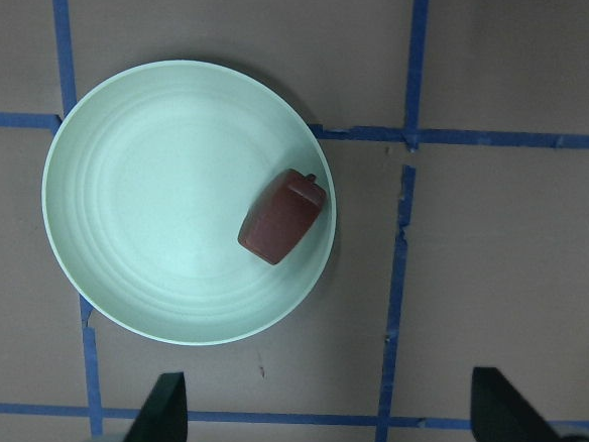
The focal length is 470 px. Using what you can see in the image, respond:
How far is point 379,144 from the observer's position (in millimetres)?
333

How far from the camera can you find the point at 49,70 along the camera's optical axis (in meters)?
0.315

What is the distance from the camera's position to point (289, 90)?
32.2cm

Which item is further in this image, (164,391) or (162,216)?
(162,216)

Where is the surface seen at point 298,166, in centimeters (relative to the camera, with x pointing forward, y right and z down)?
(32.6, 0.2, -3.8)

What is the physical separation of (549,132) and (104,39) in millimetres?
314

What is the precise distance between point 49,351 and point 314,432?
0.229 meters

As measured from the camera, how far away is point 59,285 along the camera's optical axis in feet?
1.183

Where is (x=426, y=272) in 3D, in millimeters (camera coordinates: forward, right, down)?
(362, 101, 40)

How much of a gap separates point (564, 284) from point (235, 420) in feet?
0.945

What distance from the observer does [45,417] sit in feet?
1.295

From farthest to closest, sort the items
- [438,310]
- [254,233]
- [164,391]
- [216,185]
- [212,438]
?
1. [212,438]
2. [438,310]
3. [216,185]
4. [254,233]
5. [164,391]

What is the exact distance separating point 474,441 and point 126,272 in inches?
12.77

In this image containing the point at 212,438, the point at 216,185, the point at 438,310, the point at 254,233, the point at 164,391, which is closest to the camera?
the point at 164,391

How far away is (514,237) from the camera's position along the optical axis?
1.163ft

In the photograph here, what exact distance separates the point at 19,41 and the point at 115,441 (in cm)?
32.4

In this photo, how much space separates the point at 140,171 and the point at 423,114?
0.203 m

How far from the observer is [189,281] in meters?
0.355

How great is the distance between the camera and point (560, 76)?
32.1cm

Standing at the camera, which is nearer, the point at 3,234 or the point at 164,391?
the point at 164,391

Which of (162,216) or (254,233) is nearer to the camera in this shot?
(254,233)

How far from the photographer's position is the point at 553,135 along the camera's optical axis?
13.11 inches

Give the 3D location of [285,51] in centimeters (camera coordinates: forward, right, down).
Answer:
(31.4, -0.6, -11.4)
